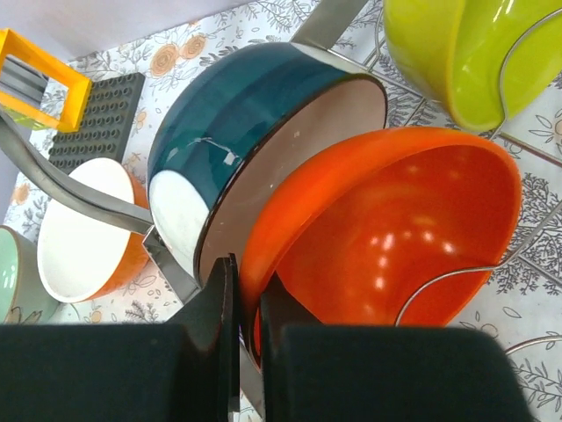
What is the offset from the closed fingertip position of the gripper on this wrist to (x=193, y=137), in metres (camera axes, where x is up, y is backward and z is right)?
(0.045, 0.022, -0.017)

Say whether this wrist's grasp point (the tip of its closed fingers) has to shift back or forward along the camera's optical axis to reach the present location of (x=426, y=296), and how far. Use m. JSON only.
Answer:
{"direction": "forward", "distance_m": 0.027}

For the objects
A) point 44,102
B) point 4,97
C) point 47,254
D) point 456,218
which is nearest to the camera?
point 456,218

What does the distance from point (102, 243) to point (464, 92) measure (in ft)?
1.03

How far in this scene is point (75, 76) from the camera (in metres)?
0.42

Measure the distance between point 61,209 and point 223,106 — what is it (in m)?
0.26

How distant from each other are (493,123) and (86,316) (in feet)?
1.16

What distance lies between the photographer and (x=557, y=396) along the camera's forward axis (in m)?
0.18

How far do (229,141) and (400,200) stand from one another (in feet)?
0.27

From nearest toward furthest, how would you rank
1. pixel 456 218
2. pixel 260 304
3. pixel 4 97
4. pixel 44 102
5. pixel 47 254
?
pixel 260 304 → pixel 456 218 → pixel 47 254 → pixel 4 97 → pixel 44 102

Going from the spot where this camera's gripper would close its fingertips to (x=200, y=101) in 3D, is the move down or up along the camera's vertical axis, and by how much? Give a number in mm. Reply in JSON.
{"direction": "up", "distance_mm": 59}

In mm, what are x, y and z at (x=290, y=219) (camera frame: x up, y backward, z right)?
(-2, -103, 2)

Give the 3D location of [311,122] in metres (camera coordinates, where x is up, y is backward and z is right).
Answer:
(0.030, -0.128, 0.010)

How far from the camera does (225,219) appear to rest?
12.5 cm

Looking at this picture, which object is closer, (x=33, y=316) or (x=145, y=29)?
(x=33, y=316)

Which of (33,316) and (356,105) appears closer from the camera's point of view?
(356,105)

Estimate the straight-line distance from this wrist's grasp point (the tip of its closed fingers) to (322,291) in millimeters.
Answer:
40

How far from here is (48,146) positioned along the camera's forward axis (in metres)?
0.46

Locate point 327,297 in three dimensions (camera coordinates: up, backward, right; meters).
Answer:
(-0.039, -0.171, 0.021)

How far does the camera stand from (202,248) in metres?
0.13

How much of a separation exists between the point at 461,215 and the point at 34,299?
339 mm

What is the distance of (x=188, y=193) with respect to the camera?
0.413ft

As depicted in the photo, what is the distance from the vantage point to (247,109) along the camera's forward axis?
12.1cm

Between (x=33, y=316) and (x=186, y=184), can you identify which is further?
(x=33, y=316)

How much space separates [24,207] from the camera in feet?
1.47

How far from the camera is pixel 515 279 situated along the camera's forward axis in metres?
0.20

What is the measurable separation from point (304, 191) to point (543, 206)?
15.9 cm
